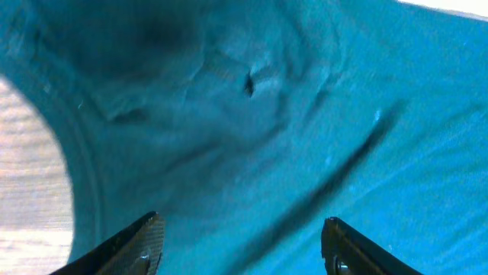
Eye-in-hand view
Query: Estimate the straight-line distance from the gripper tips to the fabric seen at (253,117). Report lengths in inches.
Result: The fingertips are 3.3 in from the fabric seen at (253,117).
